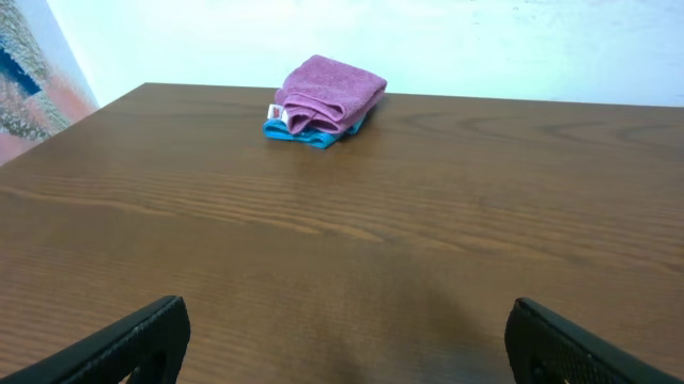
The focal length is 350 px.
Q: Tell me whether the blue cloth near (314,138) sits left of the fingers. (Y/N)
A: Y
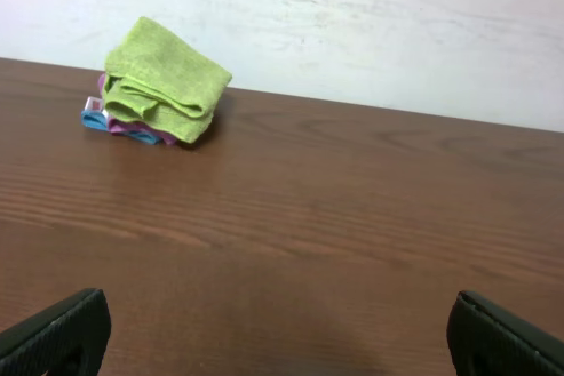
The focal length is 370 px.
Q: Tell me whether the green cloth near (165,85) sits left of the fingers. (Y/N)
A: Y
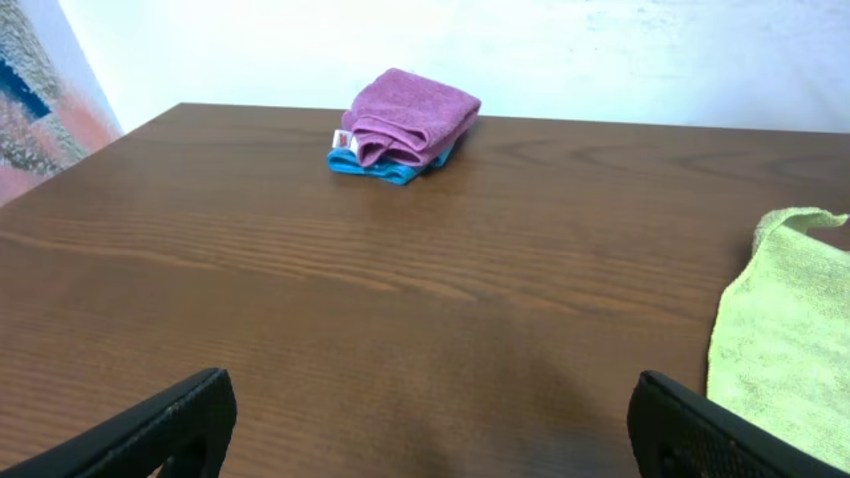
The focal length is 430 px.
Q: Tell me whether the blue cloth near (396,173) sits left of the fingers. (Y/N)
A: Y
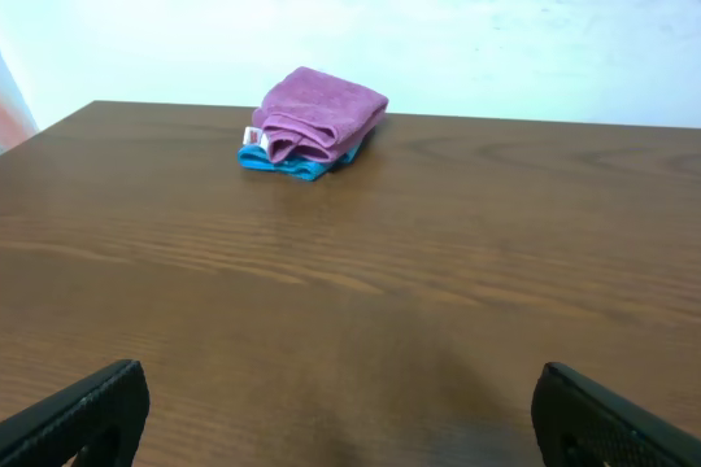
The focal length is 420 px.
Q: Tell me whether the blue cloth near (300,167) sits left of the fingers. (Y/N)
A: Y
